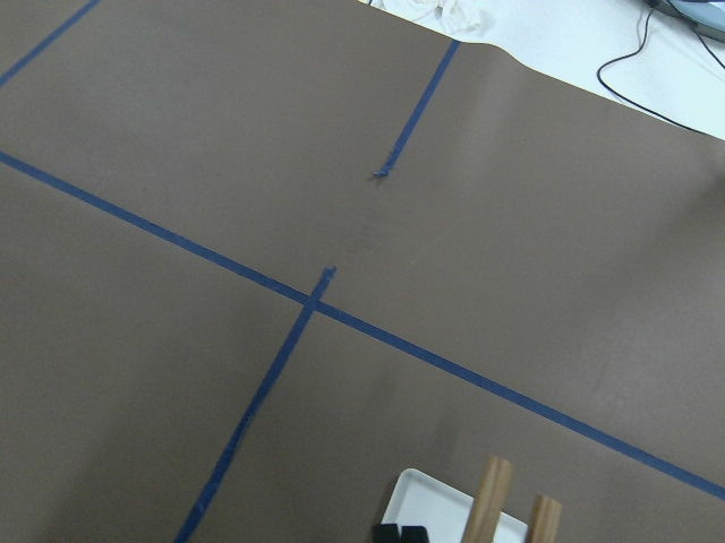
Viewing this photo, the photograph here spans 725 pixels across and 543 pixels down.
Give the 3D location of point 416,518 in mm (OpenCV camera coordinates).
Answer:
(38, 175, 376)

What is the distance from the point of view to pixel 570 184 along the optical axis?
533 mm

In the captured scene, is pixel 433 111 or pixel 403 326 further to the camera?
pixel 433 111

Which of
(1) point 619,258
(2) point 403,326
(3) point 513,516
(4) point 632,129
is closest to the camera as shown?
(3) point 513,516

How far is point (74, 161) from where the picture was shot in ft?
1.718

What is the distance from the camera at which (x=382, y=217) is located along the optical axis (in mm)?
504

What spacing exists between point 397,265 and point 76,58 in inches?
17.45

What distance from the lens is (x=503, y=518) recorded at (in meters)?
0.377

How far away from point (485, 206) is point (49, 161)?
43.4 centimetres

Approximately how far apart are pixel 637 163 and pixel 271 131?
384mm

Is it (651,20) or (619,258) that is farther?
(651,20)

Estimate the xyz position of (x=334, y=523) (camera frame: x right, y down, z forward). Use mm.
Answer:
(-20, 177, 374)

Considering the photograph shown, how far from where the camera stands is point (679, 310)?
1.536 ft

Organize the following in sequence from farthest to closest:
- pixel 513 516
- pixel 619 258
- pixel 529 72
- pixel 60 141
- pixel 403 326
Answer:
pixel 529 72 → pixel 60 141 → pixel 619 258 → pixel 403 326 → pixel 513 516

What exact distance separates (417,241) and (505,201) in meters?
0.102

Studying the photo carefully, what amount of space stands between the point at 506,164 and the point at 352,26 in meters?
0.267

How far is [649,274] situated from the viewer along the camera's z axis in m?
0.485

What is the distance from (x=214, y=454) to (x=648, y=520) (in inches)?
12.68

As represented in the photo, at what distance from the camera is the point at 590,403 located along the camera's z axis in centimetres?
42.4

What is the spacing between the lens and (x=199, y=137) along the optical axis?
21.45 inches

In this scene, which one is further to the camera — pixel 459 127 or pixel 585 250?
pixel 459 127

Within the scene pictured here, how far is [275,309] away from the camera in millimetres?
454

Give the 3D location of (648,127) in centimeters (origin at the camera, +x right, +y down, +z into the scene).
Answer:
(31.3, -16.2, 57.7)
